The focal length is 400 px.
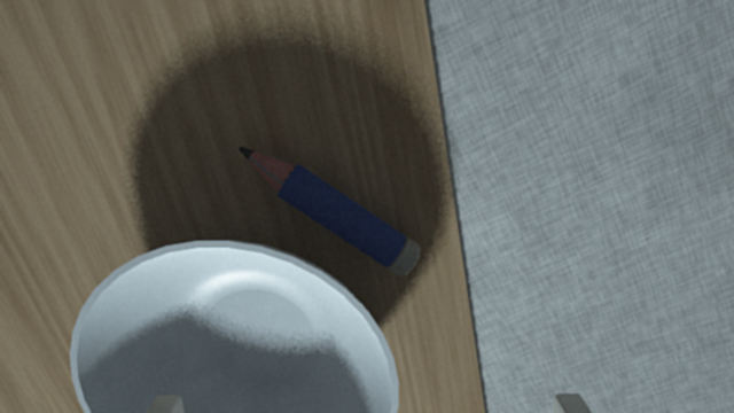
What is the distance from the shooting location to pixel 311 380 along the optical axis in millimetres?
223

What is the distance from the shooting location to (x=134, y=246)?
0.206 metres

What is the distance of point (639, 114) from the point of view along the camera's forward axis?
17.9 cm

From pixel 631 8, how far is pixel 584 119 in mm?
47

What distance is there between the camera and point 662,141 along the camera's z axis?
0.600 ft

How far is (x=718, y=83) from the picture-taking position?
0.174 meters

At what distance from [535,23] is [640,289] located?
0.473 feet

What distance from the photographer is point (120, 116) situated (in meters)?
0.185

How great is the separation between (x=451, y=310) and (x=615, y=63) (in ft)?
0.452

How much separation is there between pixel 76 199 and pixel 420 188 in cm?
17.0

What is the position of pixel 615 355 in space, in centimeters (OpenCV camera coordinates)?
(13.6, 8.1, 21.9)

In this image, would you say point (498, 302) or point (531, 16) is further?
point (498, 302)

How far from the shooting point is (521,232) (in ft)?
0.652

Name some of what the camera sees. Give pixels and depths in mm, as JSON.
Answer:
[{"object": "bowl", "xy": [229, 336], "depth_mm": 216}, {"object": "marker", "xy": [336, 212], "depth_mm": 178}]

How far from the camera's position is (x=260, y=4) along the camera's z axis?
0.552 ft

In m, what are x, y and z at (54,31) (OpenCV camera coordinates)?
(-0.136, -0.076, 0.174)

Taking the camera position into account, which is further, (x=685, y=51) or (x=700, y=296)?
(x=700, y=296)
